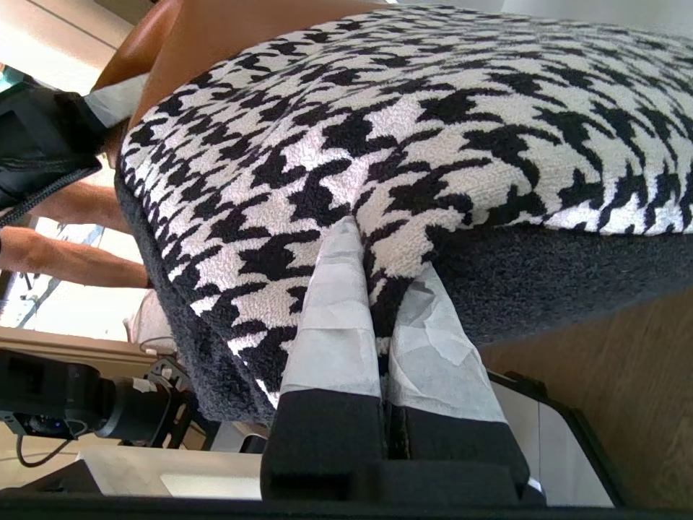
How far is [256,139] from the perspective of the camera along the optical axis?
18.8 cm

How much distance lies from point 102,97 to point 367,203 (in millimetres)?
263

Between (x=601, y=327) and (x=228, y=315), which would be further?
(x=601, y=327)

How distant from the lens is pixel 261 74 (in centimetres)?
23.4

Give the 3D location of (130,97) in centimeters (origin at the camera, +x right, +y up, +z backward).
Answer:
(-14.7, 11.0, -30.9)

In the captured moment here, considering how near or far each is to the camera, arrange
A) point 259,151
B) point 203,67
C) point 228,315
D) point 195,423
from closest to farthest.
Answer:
1. point 228,315
2. point 259,151
3. point 203,67
4. point 195,423

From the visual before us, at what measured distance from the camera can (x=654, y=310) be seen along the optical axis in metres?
0.718

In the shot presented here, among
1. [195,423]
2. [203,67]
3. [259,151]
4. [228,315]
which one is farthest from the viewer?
[195,423]

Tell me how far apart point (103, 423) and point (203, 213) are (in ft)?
1.886

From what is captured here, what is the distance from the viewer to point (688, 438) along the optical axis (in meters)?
0.662

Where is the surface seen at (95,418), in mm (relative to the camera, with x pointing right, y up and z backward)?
(-339, -214, -609)

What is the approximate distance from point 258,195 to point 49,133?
0.766 feet

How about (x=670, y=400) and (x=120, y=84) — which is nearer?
(x=120, y=84)

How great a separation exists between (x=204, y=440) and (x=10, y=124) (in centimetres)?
47.5

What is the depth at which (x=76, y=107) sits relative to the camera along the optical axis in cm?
32.0

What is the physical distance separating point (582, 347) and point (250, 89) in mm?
737

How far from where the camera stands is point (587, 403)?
75.1 cm

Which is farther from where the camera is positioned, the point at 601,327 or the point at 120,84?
the point at 601,327

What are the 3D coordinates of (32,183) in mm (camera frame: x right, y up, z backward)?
(-233, 57, -333)

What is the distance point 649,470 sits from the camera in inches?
26.81

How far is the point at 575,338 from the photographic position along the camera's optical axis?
0.784 m

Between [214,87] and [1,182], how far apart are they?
0.211 m

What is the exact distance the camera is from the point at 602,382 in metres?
0.746
